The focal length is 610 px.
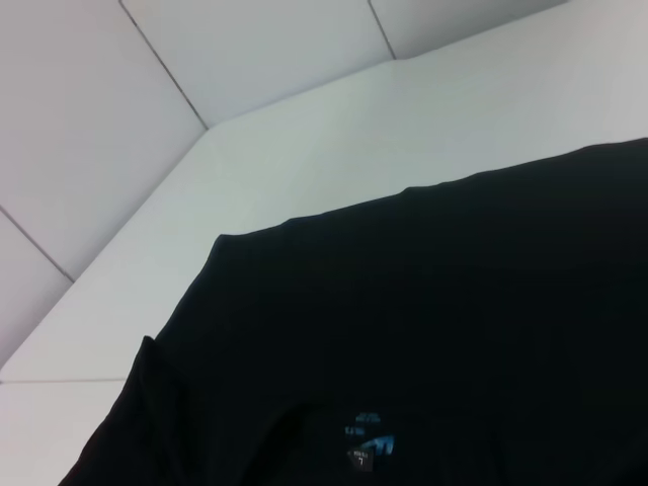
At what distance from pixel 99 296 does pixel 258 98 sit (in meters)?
0.445

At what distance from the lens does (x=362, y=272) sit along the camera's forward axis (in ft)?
1.791

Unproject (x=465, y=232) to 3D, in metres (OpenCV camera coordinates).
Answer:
(0.114, -0.011, 0.518)

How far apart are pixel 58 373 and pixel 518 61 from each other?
0.645m

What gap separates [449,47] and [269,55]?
0.293 metres

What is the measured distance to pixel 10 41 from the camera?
868 mm

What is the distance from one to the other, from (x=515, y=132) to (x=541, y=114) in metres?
0.031

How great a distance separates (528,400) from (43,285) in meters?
0.748

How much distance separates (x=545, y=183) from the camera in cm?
51.6

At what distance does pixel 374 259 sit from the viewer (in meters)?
0.554

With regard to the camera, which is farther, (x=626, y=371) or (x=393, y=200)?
(x=393, y=200)

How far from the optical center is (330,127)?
0.863 m

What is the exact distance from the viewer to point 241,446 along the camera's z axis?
45.5 cm

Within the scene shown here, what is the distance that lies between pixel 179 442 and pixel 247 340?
10.5 centimetres

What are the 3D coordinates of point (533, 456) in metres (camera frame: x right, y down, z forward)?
(0.110, 0.114, 0.334)

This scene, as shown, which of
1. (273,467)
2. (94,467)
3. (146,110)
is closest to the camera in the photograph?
(273,467)

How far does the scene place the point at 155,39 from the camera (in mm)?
1043

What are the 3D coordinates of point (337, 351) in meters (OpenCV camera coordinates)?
(0.006, 0.084, 0.482)

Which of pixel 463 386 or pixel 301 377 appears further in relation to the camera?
pixel 301 377

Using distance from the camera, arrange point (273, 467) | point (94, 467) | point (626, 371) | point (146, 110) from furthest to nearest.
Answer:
1. point (146, 110)
2. point (94, 467)
3. point (273, 467)
4. point (626, 371)

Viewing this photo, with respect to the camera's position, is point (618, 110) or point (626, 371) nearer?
point (626, 371)

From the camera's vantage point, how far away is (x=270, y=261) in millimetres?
643

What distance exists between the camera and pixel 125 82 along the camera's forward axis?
1011 millimetres
